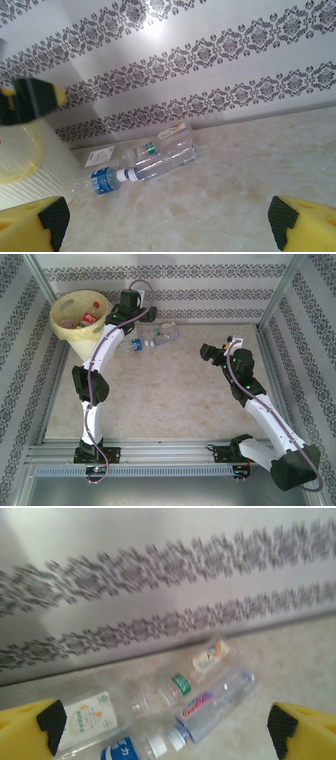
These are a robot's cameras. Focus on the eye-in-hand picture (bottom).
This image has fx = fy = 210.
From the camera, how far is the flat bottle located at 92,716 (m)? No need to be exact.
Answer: 0.32
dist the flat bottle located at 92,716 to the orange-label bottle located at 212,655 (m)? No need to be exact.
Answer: 0.22
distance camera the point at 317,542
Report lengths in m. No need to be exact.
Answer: 0.32
